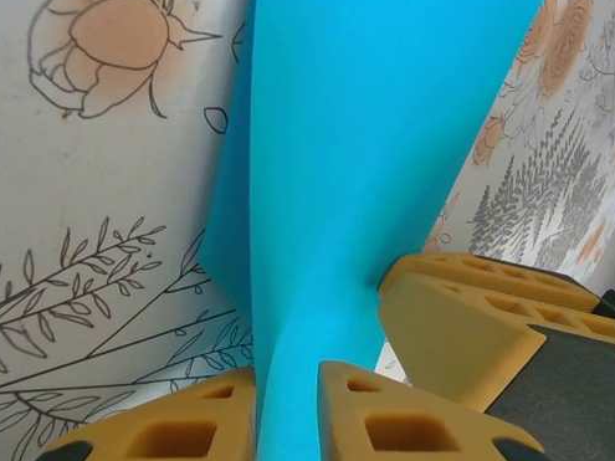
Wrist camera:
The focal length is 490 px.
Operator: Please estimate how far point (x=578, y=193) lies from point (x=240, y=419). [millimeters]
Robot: roughly 323 millimeters
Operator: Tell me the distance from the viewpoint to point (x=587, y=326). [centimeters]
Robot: roughly 13.2 centimeters
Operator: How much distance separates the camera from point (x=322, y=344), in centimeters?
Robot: roughly 13.2 centimeters
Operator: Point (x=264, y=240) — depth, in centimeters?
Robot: roughly 9.5 centimeters
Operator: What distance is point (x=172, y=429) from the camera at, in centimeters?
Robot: roughly 7.2 centimeters
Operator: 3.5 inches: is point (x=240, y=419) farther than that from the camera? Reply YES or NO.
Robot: NO
